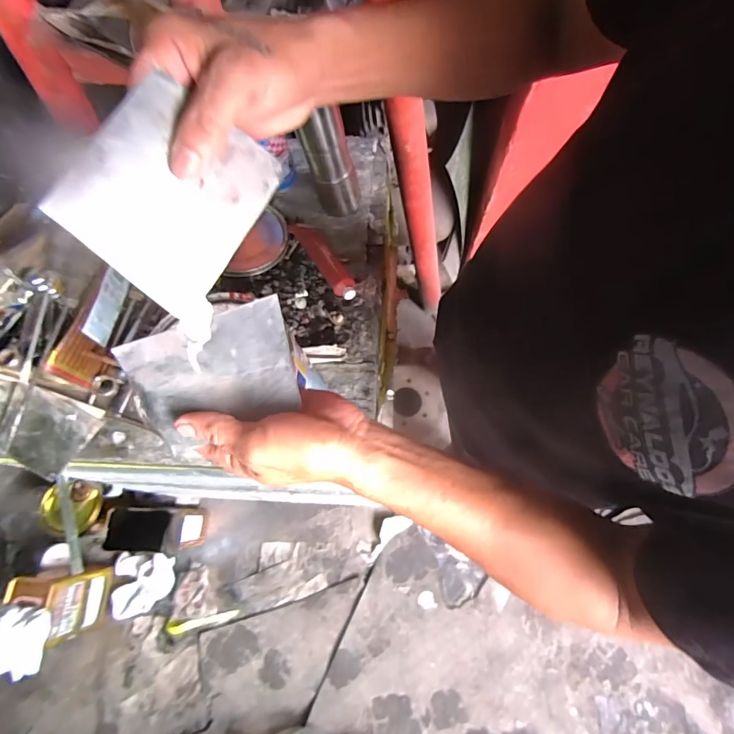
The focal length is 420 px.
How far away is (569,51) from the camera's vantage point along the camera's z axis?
12.85 inches

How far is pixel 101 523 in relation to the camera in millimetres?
1169

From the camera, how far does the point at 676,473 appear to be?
207mm

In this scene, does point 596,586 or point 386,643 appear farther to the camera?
point 386,643

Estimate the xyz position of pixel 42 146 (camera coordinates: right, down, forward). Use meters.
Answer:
(-1.177, -0.803, 1.539)

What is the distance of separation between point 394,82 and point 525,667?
141.3cm

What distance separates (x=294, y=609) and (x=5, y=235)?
1.106 m

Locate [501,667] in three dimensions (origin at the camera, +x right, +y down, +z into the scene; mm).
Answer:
(369, 815, 1158)

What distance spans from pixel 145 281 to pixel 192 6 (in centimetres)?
57.9

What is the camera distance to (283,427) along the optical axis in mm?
298

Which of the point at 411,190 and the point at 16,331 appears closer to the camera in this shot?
the point at 16,331

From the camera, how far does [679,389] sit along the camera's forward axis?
7.63 inches

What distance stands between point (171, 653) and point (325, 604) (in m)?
0.442

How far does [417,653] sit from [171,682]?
671mm

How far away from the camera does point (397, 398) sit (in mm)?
1304

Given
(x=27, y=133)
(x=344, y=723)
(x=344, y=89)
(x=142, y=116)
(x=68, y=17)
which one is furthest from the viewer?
(x=27, y=133)

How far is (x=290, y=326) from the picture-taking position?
0.651m

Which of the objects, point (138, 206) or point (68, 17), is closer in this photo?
point (138, 206)

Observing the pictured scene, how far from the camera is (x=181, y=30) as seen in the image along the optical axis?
0.230m

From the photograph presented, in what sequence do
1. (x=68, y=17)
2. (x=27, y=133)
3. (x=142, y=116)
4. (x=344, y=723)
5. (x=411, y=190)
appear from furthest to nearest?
(x=27, y=133), (x=344, y=723), (x=411, y=190), (x=68, y=17), (x=142, y=116)

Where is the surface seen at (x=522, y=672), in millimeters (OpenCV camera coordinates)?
(430, 837, 1167)

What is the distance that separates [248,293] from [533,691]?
1.279 metres

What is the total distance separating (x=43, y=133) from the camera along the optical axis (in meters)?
1.512
